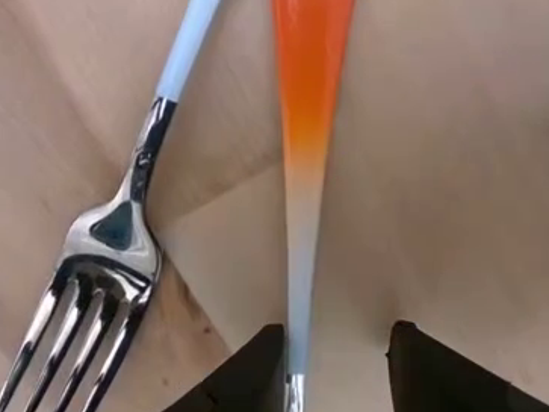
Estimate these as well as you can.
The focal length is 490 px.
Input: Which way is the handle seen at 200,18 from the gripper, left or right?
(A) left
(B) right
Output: (A)
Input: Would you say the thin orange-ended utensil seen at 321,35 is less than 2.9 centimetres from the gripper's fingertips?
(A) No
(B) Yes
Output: (A)
